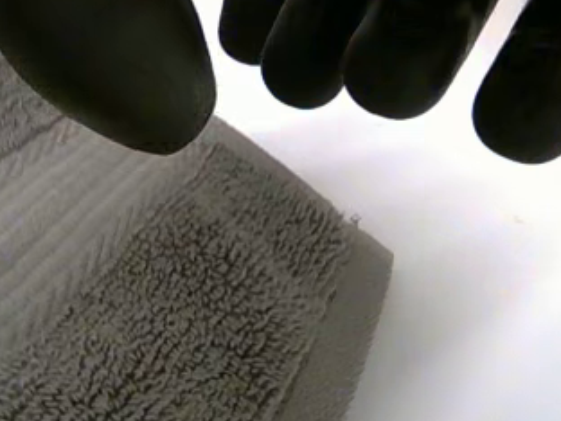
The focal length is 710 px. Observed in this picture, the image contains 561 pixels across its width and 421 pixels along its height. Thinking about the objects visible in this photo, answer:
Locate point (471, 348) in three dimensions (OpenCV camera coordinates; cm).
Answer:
(6.0, 4.3, 22.4)

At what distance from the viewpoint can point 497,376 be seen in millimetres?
220

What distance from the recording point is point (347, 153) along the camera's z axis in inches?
10.43

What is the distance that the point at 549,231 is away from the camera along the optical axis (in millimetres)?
287

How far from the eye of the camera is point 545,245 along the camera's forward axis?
0.278 metres

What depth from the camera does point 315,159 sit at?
25.4cm

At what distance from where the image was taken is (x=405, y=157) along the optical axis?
10.98 inches

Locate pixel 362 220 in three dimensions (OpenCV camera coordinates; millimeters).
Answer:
(28, 3, 241)

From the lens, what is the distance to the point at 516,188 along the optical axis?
0.300 metres

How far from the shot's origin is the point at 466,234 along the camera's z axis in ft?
0.857

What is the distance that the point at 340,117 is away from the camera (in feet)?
0.917

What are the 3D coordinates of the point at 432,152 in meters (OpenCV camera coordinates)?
(0.063, -0.024, 0.291)
